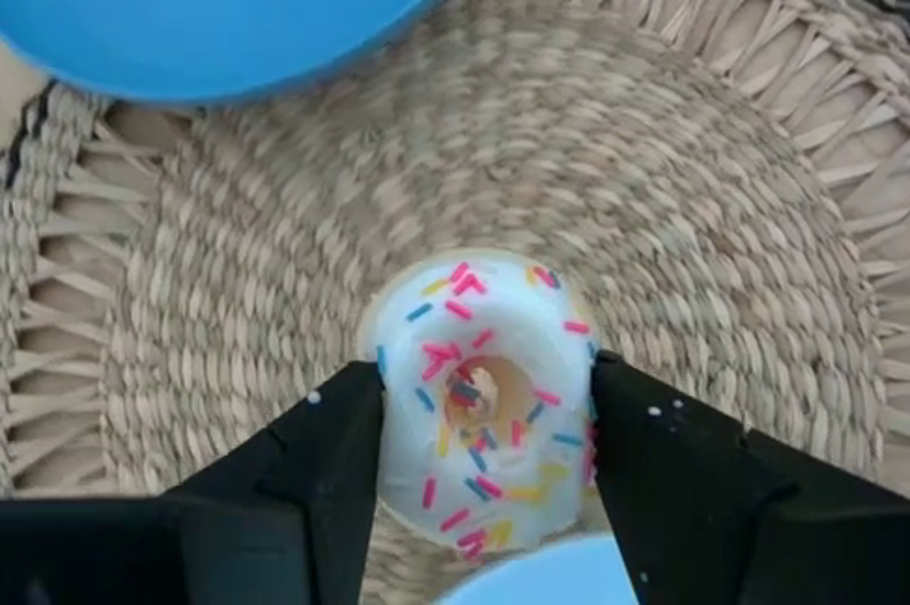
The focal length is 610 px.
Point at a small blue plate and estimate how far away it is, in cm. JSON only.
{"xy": [174, 17], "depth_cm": 21.1}
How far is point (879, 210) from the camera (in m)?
0.193
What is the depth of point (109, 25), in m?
0.210
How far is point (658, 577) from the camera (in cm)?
7.8
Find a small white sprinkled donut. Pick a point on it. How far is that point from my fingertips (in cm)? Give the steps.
Where the fingertips would meet: pixel (484, 376), depth ≈ 10.9 cm
Small white sprinkled donut: pixel (479, 335), depth ≈ 9.6 cm
Ahead = object depth - fingertip depth = 9.6 - 10.9 = -1.3 cm
Right of the fingertips ≈ -0.2 cm
Down from the fingertips ≈ -0.9 cm
Distance = √(ahead² + right² + down²) = √((-1.3)² + (-0.2)² + (-0.9)²) = 1.6 cm
